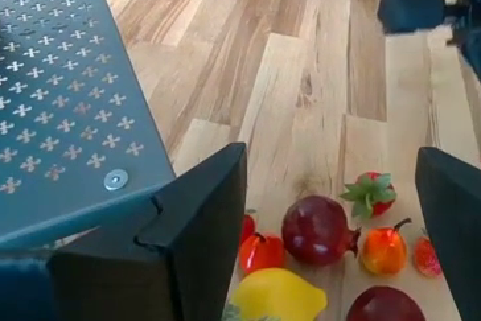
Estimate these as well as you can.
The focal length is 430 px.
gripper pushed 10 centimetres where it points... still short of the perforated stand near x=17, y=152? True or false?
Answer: False
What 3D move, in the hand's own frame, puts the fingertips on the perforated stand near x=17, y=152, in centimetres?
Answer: 12.9 centimetres to the left, 2.9 centimetres down, 6.6 centimetres forward
